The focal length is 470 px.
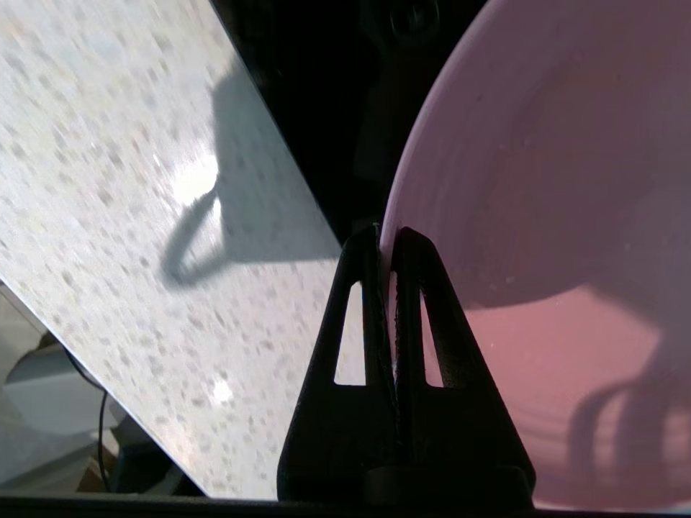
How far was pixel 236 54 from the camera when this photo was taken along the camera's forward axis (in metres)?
0.121

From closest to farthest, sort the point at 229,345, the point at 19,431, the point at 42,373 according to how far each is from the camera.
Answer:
the point at 229,345, the point at 42,373, the point at 19,431

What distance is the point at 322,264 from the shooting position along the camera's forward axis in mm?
151

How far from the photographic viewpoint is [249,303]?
15.5cm

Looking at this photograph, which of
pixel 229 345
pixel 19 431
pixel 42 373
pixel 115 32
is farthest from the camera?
pixel 19 431

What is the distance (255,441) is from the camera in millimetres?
184

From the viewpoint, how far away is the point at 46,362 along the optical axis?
0.834m

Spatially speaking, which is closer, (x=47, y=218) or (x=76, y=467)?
(x=47, y=218)

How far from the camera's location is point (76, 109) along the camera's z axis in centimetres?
12.4

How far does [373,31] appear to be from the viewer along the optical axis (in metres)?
0.120

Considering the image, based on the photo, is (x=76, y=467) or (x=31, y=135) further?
(x=76, y=467)

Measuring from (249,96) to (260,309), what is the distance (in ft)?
0.222

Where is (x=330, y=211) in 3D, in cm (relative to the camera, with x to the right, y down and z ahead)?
(-0.5, -1.5, 14.2)

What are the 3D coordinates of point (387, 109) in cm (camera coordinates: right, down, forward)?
(1.2, -4.1, 12.9)

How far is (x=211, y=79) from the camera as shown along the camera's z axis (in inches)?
4.86

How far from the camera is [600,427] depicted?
7.05 inches

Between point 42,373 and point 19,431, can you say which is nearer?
point 42,373

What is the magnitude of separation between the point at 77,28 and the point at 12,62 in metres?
0.019

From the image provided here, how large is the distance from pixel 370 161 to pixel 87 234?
0.087m

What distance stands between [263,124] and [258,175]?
0.015 metres

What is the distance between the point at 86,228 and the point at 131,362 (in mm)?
51

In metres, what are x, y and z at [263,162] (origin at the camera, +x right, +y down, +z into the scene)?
(-0.023, -0.028, 0.134)

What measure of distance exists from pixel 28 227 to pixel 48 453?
1339 millimetres
